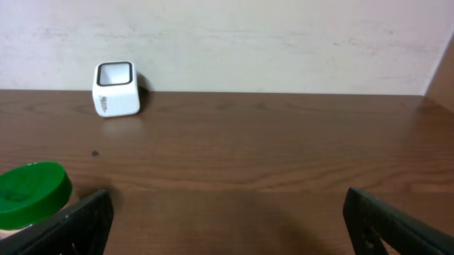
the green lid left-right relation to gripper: left
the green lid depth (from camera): 21.0 centimeters
